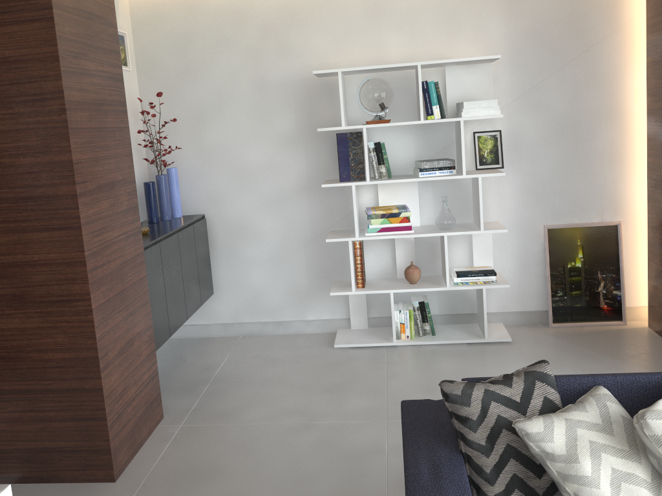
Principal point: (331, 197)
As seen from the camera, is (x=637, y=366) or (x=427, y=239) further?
(x=427, y=239)

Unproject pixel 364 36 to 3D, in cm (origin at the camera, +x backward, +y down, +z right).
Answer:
(-381, -107, 22)

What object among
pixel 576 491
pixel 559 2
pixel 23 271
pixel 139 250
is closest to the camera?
pixel 576 491

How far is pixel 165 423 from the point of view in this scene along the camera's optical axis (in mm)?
2970

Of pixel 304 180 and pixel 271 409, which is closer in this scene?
pixel 271 409

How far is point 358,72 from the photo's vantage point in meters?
3.67

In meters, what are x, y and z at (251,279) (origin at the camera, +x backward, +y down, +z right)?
(-4.11, 0.60, -0.57)

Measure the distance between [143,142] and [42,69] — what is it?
176 centimetres

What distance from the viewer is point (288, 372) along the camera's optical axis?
3486 millimetres

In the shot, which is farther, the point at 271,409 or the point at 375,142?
the point at 375,142

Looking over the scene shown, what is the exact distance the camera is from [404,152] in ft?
12.8

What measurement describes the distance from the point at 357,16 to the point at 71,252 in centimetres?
238

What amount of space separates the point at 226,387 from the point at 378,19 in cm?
252

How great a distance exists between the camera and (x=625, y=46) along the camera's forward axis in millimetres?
3667

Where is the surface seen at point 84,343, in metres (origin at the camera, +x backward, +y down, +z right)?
(-2.42, 0.62, -1.04)

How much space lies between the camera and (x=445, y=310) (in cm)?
401

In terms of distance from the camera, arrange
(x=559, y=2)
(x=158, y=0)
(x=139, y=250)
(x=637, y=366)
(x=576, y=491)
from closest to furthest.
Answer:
(x=576, y=491)
(x=139, y=250)
(x=637, y=366)
(x=559, y=2)
(x=158, y=0)

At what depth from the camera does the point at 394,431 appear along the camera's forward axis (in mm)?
2729

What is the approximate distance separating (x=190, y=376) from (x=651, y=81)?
3.37 meters

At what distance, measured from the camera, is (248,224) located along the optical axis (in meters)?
4.06

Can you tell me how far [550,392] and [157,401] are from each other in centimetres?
205

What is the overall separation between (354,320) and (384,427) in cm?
129

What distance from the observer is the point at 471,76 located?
3750 millimetres
